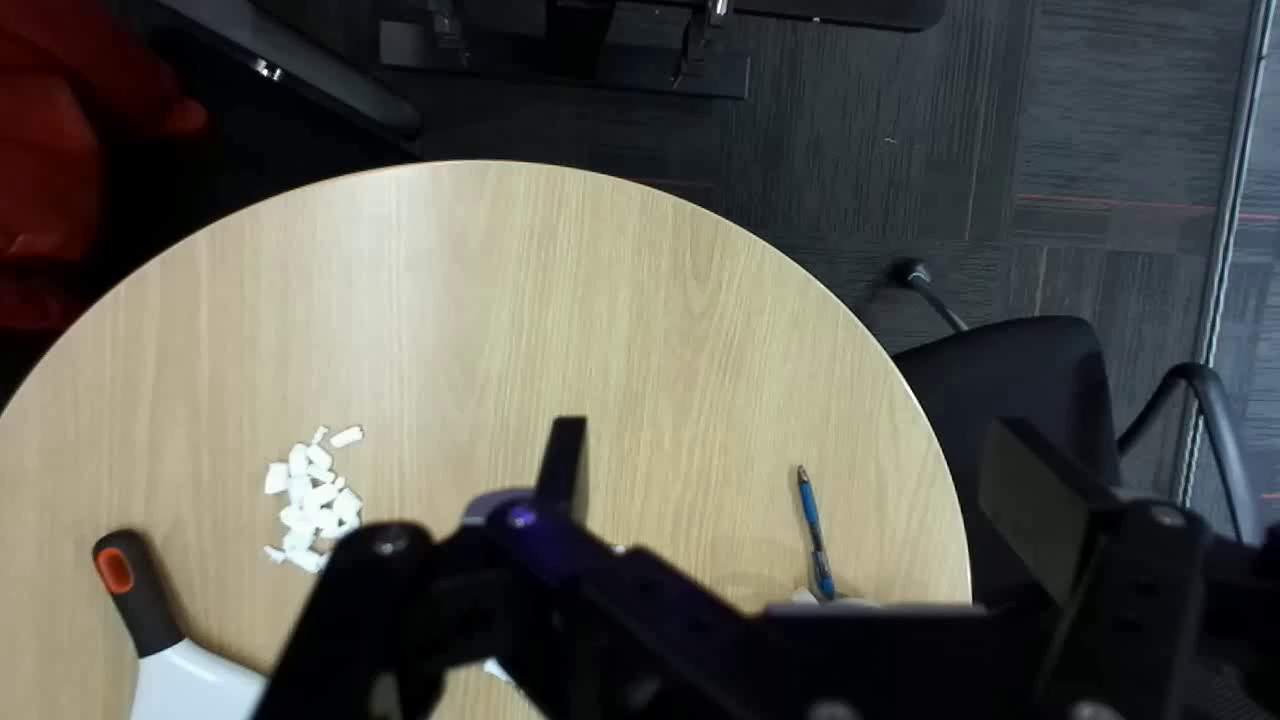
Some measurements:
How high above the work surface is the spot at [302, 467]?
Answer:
about 0 mm
